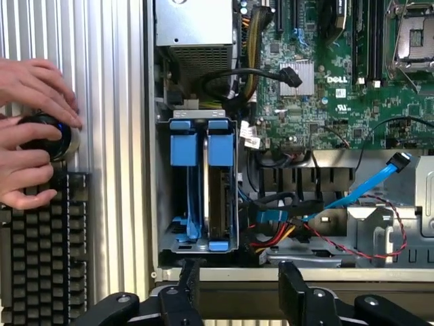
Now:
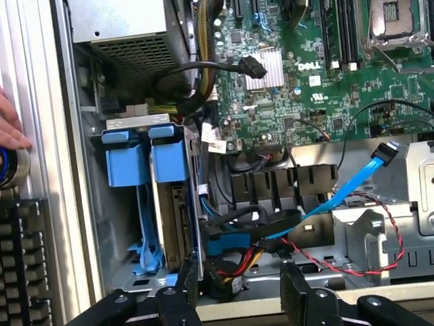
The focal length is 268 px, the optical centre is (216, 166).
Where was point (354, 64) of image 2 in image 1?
[378, 81]
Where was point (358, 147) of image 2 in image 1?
[373, 156]
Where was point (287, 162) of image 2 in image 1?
[307, 163]
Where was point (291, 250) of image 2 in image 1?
[309, 237]
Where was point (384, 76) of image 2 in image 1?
[404, 95]
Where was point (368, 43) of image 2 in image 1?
[392, 64]
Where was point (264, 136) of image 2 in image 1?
[290, 138]
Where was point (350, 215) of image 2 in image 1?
[362, 213]
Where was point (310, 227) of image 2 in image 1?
[326, 219]
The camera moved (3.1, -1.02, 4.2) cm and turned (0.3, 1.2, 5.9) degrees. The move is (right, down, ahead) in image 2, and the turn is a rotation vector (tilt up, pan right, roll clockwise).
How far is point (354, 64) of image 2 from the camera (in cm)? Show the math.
In image 1: (378, 81)
Lens distortion: small
Corrected for the turn = (378, 81) rotated by (-0.3, -1.2, -5.9) degrees = (361, 68)
Disparity in x = 361 - 354 = 7 px, too small to triangulate
Estimated depth ≈ 29.8 cm
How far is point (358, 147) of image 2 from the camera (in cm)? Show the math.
In image 1: (373, 156)
Lens distortion: small
Corrected for the turn = (373, 156) rotated by (-0.3, -1.2, -5.9) degrees = (364, 142)
Disparity in x = 364 - 358 = 6 px, too small to triangulate
Estimated depth ≈ 33.2 cm
